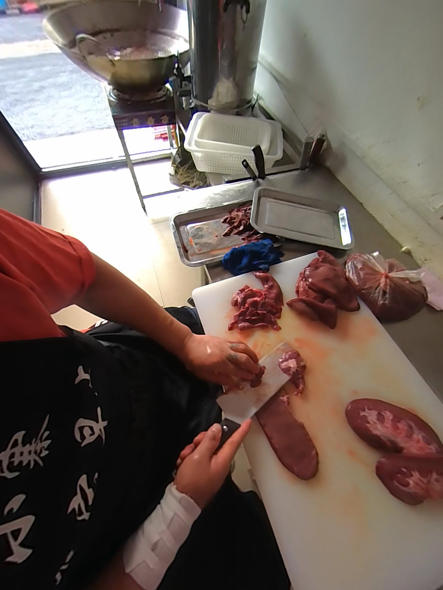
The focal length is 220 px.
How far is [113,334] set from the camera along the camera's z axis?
47.9 centimetres

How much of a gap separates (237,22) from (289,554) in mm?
1438

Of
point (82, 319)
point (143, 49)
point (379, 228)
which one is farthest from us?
point (143, 49)

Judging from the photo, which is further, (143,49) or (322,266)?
(143,49)

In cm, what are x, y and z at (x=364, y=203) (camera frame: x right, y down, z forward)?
(48.7, -31.2, 73.5)

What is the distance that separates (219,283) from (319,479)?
430 mm

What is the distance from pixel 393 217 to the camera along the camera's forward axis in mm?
668

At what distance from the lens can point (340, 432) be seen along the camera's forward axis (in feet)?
1.323

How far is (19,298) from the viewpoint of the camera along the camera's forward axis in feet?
0.623

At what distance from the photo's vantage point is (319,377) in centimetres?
45.3

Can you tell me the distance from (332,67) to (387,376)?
100.5 centimetres

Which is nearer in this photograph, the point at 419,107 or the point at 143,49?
the point at 419,107

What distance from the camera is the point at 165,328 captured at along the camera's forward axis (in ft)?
1.361

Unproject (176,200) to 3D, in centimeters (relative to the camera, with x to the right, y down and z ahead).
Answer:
(-33.6, -71.5, 162.8)

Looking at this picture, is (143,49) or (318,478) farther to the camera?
(143,49)

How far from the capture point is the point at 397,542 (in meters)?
0.335

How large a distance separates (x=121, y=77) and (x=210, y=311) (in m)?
1.308

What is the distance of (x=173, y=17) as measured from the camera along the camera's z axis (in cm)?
128.9

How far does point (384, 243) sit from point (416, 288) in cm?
22.6

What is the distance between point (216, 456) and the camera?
1.134 feet

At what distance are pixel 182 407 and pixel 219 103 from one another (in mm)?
1170

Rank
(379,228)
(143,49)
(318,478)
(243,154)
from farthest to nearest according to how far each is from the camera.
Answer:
(143,49)
(243,154)
(379,228)
(318,478)

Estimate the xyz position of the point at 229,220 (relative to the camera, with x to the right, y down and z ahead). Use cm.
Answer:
(2.4, -22.7, 66.0)
